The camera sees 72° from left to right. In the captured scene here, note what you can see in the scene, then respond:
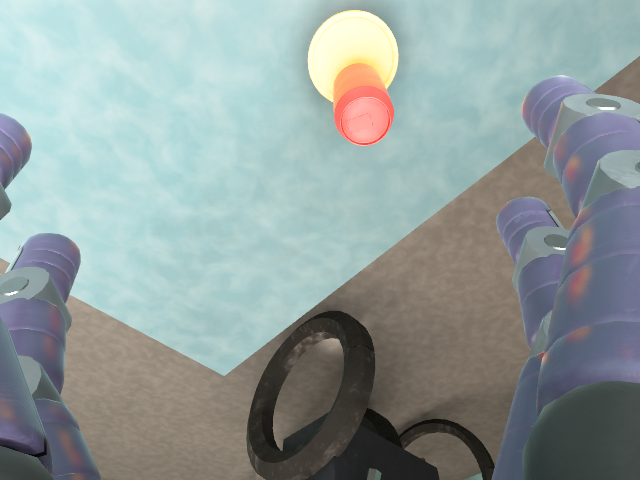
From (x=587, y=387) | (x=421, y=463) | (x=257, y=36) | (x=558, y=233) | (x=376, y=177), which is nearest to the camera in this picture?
(x=587, y=387)

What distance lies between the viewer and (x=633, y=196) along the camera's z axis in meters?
0.075

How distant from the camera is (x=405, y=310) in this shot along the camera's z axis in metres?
2.011

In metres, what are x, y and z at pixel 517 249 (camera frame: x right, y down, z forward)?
(0.068, 0.003, 0.150)

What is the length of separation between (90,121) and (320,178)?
332mm

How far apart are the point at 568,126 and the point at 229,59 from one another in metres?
0.521

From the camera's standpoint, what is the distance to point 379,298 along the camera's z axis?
1966 millimetres

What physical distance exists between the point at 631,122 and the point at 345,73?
406 mm

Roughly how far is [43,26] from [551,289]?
64.1cm

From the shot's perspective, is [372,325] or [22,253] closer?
[22,253]

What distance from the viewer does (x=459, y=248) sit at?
1802 mm

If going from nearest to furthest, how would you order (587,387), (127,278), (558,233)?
1. (587,387)
2. (558,233)
3. (127,278)

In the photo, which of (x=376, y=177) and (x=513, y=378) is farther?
(x=513, y=378)

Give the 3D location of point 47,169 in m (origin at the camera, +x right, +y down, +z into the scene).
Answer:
(-0.405, -0.105, 0.650)

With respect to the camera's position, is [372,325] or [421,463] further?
[372,325]

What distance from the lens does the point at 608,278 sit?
60 mm

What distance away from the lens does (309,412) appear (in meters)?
2.485

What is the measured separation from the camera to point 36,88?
0.581m

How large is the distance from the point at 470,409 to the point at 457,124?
89.23 inches

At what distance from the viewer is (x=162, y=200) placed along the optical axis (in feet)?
2.237

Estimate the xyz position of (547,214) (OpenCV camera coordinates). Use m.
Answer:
(0.081, -0.009, 0.155)

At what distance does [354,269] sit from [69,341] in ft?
6.325

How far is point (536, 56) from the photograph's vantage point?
55.8 cm
